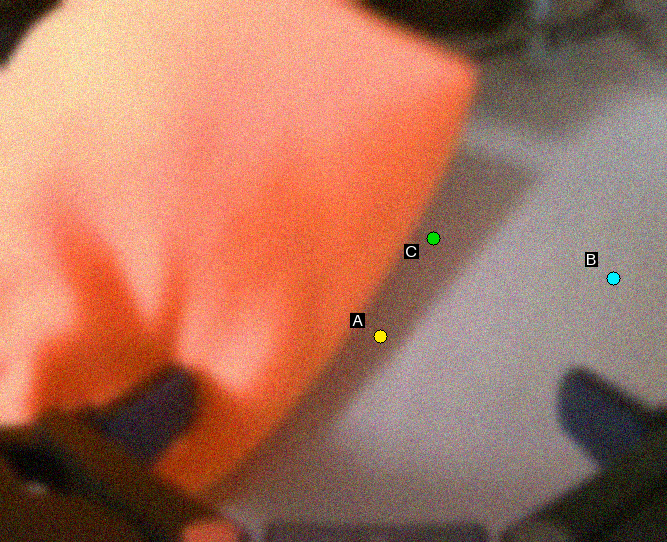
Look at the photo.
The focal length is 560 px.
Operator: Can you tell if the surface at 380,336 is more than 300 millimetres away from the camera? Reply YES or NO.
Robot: NO
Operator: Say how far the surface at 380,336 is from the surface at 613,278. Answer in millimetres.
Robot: The distance separating the surface at 380,336 and the surface at 613,278 is roughly 103 millimetres.
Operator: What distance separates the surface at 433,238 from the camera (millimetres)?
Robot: Along the camera's viewing axis, the surface at 433,238 is 250 millimetres out.
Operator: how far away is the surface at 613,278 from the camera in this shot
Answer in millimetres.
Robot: From where the picture was taken, the surface at 613,278 is about 218 millimetres away.
